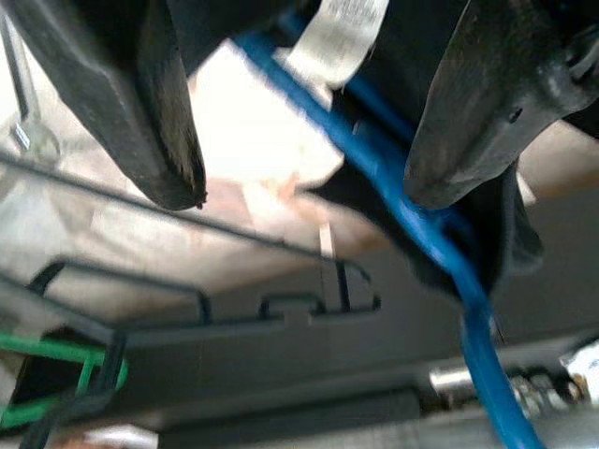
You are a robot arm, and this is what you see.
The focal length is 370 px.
Relative to the camera, is the point at (412, 374) nearer than the point at (434, 108)?
Options: Yes | No
No
Relative to the camera, is the point at (520, 378) nearer than the point at (456, 163)?
Options: Yes | No
No
Say whether the point at (80, 115) is located less than 2 in from the camera that shot this.
Options: No | Yes
No
What distance is there between the point at (412, 374) and the point at (456, 163)?
Options: 89.8 in | 34.8 in | 144.2 in | 55.9 in
34.8 in
How much distance separates the camera from the point at (450, 139)?
Options: 1.4 in | 0.7 in | 3.0 in
3.0 in
Need depth of the point at (138, 156) from the camera.
Options: 4.6 in | 13.5 in | 2.7 in | 7.9 in
2.7 in
